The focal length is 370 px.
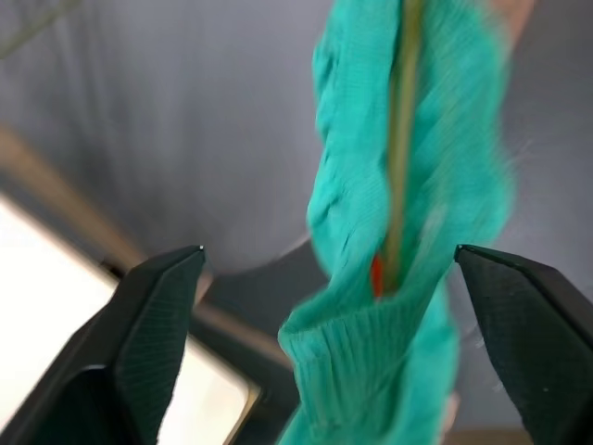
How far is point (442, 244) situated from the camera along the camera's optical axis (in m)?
0.116

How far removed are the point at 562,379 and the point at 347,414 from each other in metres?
0.061

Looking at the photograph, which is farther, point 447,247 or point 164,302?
point 447,247

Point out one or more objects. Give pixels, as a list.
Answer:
- thin olive wire hanger [400,138]

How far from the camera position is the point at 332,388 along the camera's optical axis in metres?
0.107

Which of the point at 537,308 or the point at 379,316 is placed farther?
the point at 379,316

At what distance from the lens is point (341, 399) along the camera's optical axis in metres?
0.108

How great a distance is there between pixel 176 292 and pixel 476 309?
0.078m

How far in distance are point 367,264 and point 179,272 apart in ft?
0.202

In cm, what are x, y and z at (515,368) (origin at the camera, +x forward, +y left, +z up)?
(8.1, -5.0, -3.3)

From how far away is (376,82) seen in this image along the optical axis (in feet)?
0.424

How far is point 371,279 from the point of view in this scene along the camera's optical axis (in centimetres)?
12.0

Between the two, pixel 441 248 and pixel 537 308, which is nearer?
pixel 537 308

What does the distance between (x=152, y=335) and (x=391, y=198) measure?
8.6cm

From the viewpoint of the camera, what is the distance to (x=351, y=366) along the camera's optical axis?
0.106 m

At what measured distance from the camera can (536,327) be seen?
74 mm

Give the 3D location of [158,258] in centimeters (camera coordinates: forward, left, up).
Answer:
(9.1, 3.3, -0.9)

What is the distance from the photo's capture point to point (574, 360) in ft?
0.212
